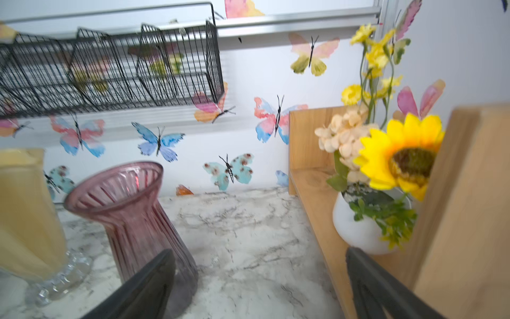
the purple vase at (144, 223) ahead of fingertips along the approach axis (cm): 9
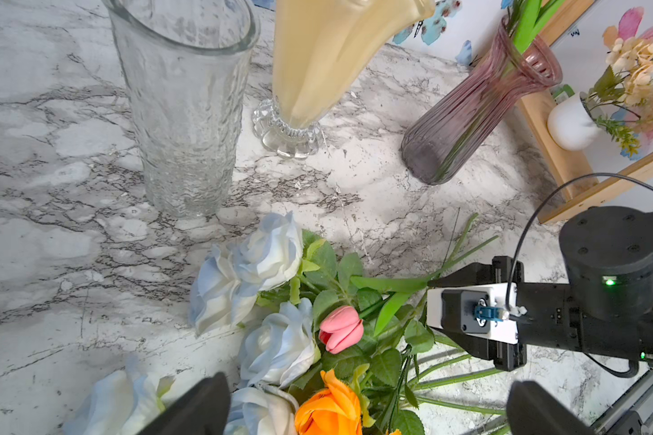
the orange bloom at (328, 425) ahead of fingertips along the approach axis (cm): 7
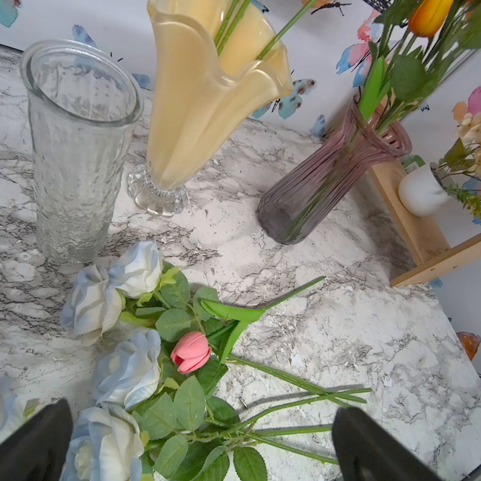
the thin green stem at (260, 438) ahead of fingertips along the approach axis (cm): 14
